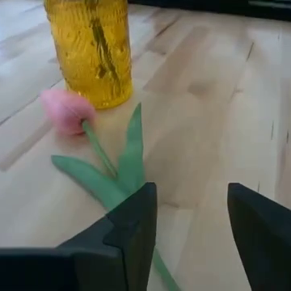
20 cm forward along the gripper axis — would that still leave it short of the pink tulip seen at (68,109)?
No.
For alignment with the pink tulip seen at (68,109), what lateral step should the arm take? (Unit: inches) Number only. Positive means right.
-3.4
